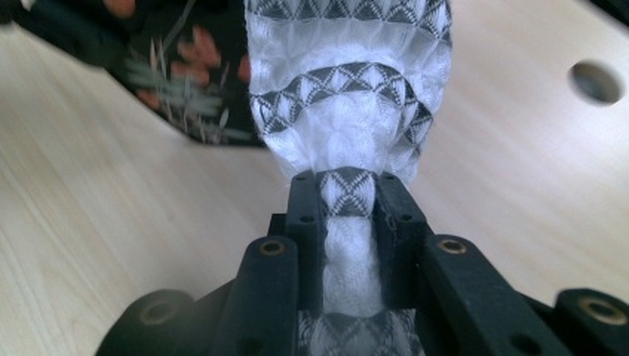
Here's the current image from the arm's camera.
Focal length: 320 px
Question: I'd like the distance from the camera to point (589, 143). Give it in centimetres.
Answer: 27.5 centimetres

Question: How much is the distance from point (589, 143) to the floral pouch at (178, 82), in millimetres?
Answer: 329 millimetres

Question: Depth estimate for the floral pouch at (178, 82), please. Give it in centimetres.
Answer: 18.8 centimetres

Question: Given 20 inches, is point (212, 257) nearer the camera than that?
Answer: yes

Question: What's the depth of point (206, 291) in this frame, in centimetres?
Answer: 21.0 centimetres

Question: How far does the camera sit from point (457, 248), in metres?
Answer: 0.070 metres

